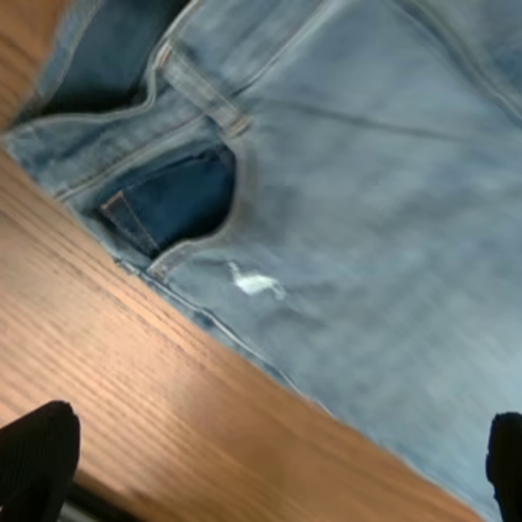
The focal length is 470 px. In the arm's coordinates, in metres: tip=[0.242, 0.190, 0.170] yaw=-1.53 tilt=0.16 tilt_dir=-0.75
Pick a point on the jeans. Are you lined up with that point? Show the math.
Jeans: pixel (419, 186)
Going straight down, the gripper lands at: (249, 214)
Error right in the image ≈ 0.098 m
Error up in the image ≈ 0.015 m
Image right, in the arm's axes = (cos(yaw), sin(yaw)) = (cos(-1.53), sin(-1.53)) = (0.041, -0.999)
Image up, in the arm's axes = (-sin(yaw), cos(yaw)) = (0.999, 0.041)
Move = error right × image right + error up × image up = 0.098 × (0.041, -0.999) + 0.015 × (0.999, 0.041) = (0.019, -0.097) m
Target = tip + move = (0.242, 0.190) + (0.019, -0.097) = (0.261, 0.093) m
Distance to move = √(0.019² + (-0.097)²) = 0.099 m
Lined up (within 0.02 m)? 0.099 ≥ 0.02, so no
